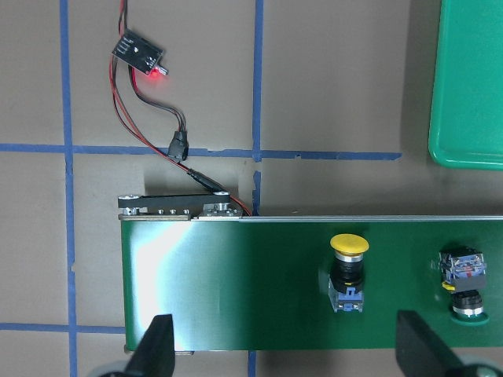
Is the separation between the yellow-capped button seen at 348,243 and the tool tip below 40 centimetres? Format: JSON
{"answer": true}
